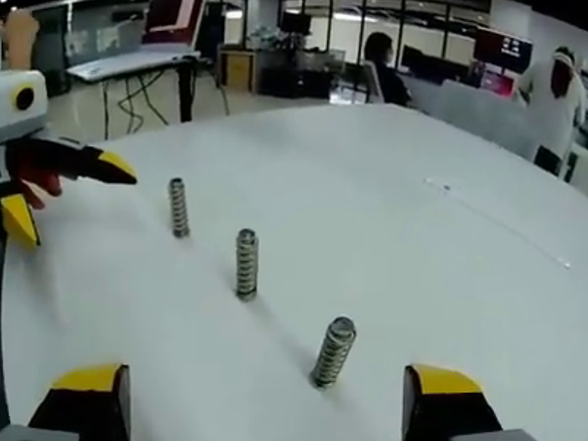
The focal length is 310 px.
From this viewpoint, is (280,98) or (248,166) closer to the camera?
(248,166)

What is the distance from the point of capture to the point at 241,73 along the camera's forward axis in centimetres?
465.5

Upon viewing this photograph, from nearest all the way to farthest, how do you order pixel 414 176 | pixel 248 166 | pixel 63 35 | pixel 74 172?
pixel 74 172
pixel 248 166
pixel 414 176
pixel 63 35

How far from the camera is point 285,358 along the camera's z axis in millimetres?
194

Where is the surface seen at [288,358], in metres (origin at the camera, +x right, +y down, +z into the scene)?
(-0.002, 0.092, 0.194)

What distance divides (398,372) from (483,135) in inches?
44.73

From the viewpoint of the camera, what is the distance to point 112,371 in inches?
2.70

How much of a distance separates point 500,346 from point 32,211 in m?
0.548

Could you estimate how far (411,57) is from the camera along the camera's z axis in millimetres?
3977

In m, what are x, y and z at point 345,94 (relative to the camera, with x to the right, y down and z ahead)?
(0.850, -1.991, 4.614)

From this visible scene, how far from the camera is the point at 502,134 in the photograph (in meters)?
0.959

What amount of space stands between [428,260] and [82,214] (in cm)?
39.9

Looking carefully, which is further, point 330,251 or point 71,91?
point 71,91

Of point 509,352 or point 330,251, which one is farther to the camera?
point 330,251

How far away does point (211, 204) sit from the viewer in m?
0.356

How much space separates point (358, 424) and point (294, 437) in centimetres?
4.0

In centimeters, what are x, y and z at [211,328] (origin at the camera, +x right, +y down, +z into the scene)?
(-5.7, 7.8, 20.7)

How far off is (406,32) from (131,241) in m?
5.684

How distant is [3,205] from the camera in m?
0.161

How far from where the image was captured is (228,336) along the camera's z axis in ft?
0.669

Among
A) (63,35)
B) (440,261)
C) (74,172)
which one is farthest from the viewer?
(63,35)

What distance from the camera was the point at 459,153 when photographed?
70.0 cm

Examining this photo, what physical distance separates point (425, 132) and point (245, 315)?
2.620 feet
